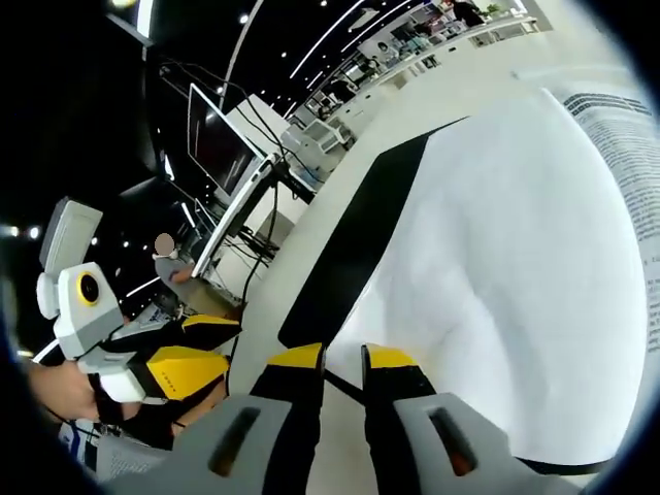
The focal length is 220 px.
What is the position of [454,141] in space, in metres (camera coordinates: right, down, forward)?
(0.127, -0.122, 0.194)

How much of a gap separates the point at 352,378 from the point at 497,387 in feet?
0.29

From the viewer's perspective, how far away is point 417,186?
0.662 ft

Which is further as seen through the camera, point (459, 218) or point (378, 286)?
point (378, 286)

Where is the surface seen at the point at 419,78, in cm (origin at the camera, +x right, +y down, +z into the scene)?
(31.5, -68.3, 61.2)

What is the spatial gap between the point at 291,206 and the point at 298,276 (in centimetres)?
167.4

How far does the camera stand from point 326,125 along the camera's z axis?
2655 millimetres

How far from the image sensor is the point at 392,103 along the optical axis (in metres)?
0.58

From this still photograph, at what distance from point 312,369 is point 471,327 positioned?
76mm

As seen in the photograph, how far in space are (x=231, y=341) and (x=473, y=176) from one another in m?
0.43

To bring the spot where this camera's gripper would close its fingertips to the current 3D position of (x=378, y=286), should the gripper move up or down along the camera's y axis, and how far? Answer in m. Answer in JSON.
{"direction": "up", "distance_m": 0.037}

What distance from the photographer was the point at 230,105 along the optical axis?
3.38 m

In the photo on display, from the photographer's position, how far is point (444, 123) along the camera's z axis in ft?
0.80

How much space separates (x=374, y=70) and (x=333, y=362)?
5.90m

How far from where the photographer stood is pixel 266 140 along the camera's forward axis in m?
3.66

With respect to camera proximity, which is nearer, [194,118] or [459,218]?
[459,218]

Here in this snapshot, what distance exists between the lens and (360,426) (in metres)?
0.10

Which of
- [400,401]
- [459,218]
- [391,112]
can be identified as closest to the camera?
[400,401]

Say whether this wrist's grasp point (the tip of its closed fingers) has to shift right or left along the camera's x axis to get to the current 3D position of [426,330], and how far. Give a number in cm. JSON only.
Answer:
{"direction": "right", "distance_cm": 4.3}

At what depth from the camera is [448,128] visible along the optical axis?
0.723ft

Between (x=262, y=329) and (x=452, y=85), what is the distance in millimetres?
589

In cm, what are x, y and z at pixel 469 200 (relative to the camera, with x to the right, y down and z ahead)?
(9.5, -3.7, 13.5)

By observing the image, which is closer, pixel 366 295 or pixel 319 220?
pixel 366 295

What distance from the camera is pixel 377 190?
10.35 inches

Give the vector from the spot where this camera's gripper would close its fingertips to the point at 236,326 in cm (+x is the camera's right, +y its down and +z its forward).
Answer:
(-8.0, -0.7, 1.7)

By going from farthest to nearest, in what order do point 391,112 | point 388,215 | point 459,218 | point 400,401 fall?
1. point 391,112
2. point 388,215
3. point 459,218
4. point 400,401

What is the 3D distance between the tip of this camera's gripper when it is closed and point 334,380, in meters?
0.03
